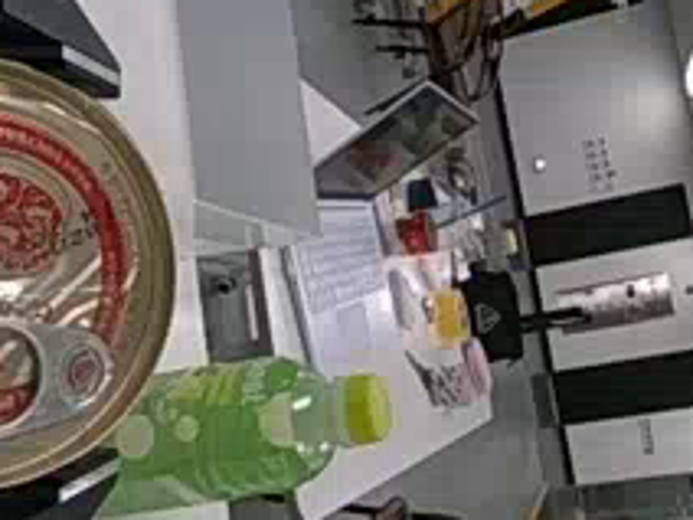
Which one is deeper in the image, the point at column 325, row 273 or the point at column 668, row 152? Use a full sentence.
Of the point at column 668, row 152 and the point at column 325, row 273, the one sitting further away is the point at column 668, row 152.
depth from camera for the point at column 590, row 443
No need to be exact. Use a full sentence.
Along the camera's viewing axis, the point at column 590, row 443 is 7.2 metres out.
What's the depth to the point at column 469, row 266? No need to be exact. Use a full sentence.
From the lens, the point at column 469, row 266 is about 1.8 metres away.
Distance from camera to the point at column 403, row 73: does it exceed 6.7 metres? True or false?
false
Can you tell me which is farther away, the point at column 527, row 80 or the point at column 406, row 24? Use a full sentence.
In terms of distance to the camera, between the point at column 527, row 80 and the point at column 406, row 24 the larger belongs to the point at column 527, row 80.
